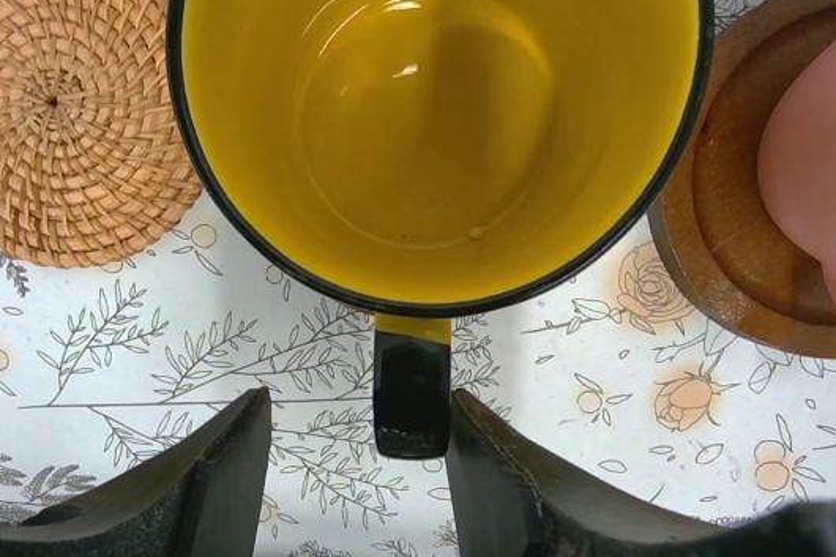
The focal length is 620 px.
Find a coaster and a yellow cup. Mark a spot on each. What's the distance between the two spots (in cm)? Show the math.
Coaster: pixel (734, 264), depth ~ 18.1 cm
Yellow cup: pixel (432, 123), depth ~ 17.6 cm
Difference across the image ~ 9.8 cm
Depth difference = 18.1 - 17.6 = 0.5 cm
Distance = sqrt(difference across the image**2 + depth difference**2) = sqrt(9.8**2 + 0.5**2) = 9.8 cm
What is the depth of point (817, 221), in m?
0.148
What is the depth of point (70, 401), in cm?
21.6
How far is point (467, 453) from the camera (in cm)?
11.7
